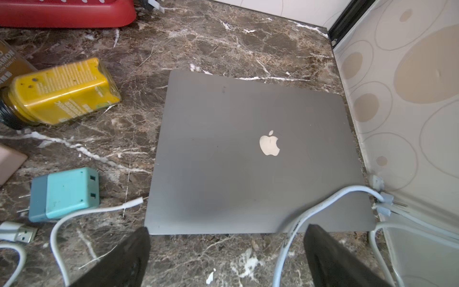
<question>Figure out whether the teal charger at (64, 192) lies left or right of the hand.</question>
<answer>Left.</answer>
<question>After going 20 centimetres forward, am I still short of the dark grey laptop at (223, 188)? Return a boolean.</question>
<answer>False</answer>
<question>How far away from the viewer does the teal charger at (64, 192) sit?</question>
<answer>16.1 centimetres.</answer>
